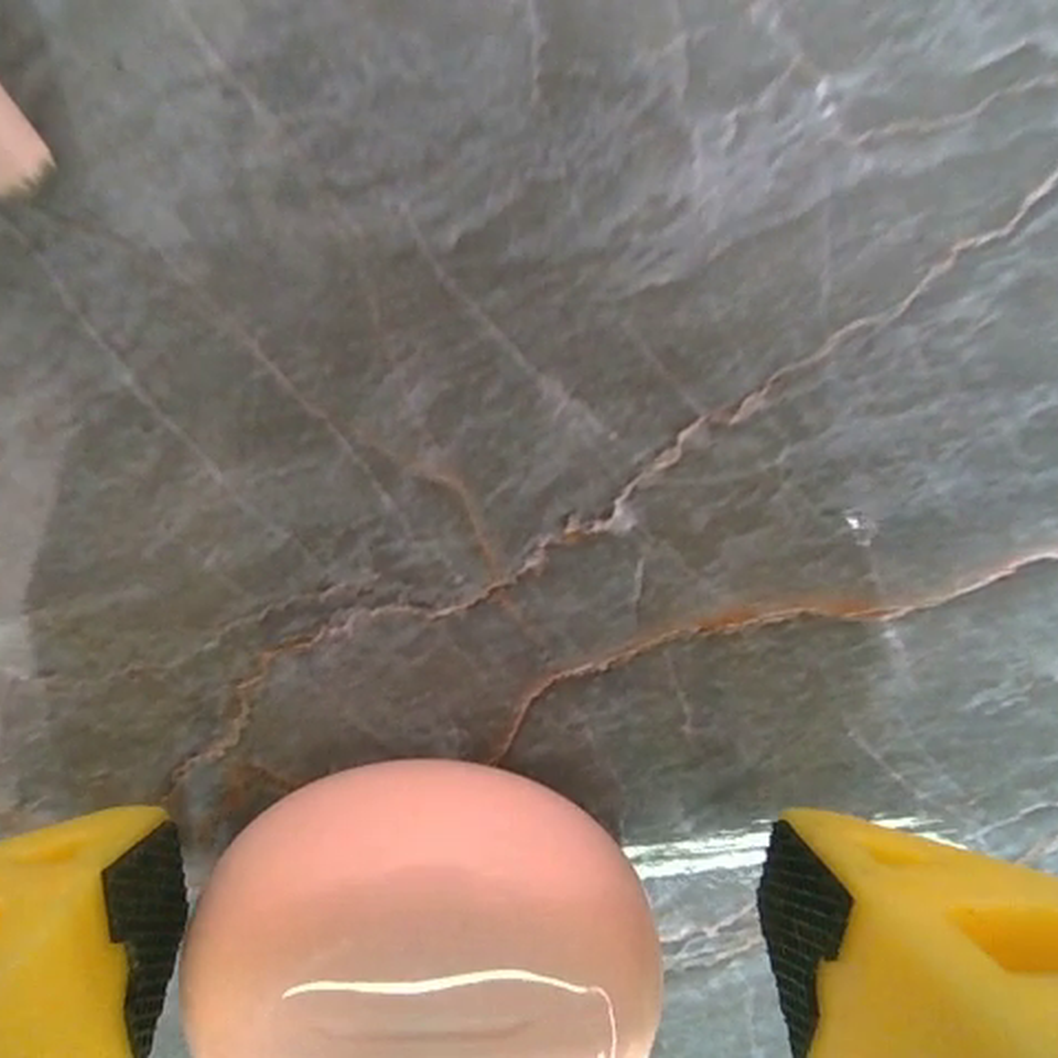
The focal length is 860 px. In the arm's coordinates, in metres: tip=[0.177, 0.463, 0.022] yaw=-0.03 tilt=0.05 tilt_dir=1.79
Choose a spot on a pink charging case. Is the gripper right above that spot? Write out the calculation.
Pink charging case: pixel (417, 924)
Going straight down, the gripper lands at: (472, 845)
Offset right in the image ≈ -0.005 m
Offset up in the image ≈ 0.005 m (measured parallel to the ground, though from here the point appears below the landing spot)
Image right, in the arm's axes = (cos(yaw), sin(yaw)) = (cos(-0.03), sin(-0.03)) = (1.000, -0.030)
Image up, in the arm's axes = (-sin(yaw), cos(yaw)) = (0.030, 1.000)
Move = offset right · image right + offset up · image up = -0.005 · (1.000, -0.030) + 0.005 · (0.030, 1.000) = (-0.005, 0.005) m
Goal = tip + move = (0.177, 0.463) + (-0.005, 0.005) = (0.172, 0.468) m
Distance to move = √((-0.005)² + 0.005²) = 0.007 m
Lined up (within 0.02 m)? 0.007 < 0.02, so yes
